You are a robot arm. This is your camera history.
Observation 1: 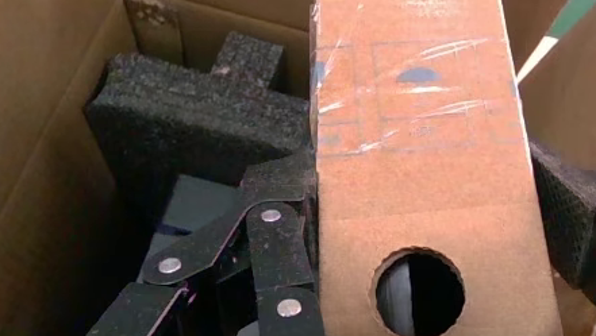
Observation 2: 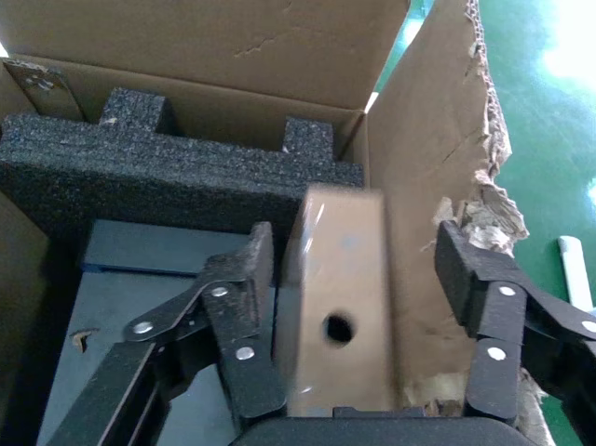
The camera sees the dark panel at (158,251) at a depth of 377 millimeters.
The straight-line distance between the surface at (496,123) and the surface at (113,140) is 274 millimeters.
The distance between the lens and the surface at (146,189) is 331 millimeters.
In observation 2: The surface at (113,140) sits 323 millimeters from the camera.
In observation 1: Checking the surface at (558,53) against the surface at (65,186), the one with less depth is the surface at (558,53).
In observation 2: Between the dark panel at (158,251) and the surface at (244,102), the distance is 154 millimeters.
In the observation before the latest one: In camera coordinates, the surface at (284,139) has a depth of 405 millimeters.
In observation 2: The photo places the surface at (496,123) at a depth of 175 millimeters.
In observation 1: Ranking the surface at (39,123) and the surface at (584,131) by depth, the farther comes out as the surface at (39,123).
